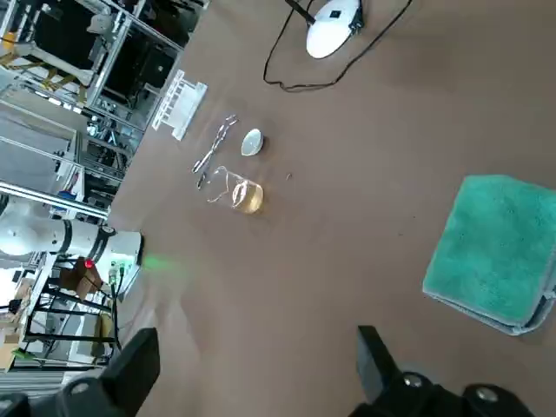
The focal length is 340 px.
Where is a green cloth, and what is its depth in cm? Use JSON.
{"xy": [489, 267], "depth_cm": 34.3}
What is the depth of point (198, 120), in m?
1.15
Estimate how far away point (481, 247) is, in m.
0.35
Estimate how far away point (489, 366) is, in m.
0.33
